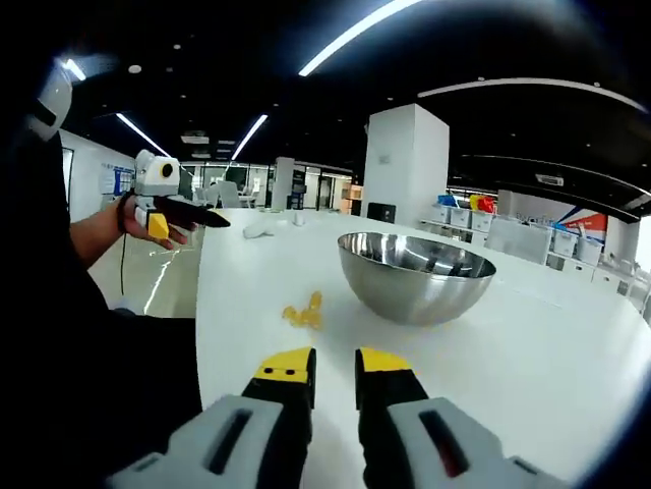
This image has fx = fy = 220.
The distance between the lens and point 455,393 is 12.8 centimeters.
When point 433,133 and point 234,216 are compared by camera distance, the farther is point 433,133.
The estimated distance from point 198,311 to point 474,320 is 36.9 centimeters.
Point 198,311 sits 21.2 centimeters from the camera.
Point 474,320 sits 24.9 centimeters from the camera.
